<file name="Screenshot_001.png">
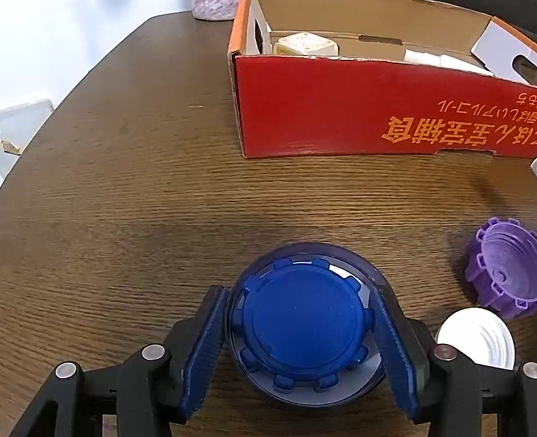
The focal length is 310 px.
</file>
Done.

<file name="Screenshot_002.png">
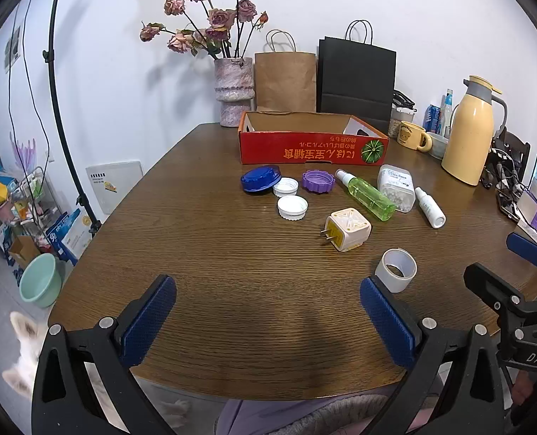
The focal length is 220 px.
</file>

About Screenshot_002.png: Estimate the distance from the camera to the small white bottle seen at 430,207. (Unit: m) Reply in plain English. Roughly 0.285 m.
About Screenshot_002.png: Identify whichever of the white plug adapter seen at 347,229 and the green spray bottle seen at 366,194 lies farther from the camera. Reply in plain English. The green spray bottle lies farther out.
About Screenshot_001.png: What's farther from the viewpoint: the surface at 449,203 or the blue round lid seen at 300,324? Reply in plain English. The more distant is the surface at 449,203.
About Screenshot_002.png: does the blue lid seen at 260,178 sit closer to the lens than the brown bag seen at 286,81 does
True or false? True
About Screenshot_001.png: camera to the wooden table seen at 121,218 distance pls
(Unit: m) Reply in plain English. It's 0.169 m away.
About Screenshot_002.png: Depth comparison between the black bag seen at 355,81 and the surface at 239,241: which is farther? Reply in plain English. The black bag seen at 355,81 lies farther out.
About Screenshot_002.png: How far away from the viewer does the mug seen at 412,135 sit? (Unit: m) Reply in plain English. 0.565 m from the camera.
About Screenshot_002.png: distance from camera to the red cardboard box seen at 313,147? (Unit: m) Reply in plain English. 0.417 m.
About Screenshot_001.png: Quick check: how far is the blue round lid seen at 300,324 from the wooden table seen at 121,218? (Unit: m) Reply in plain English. About 0.122 m apart.
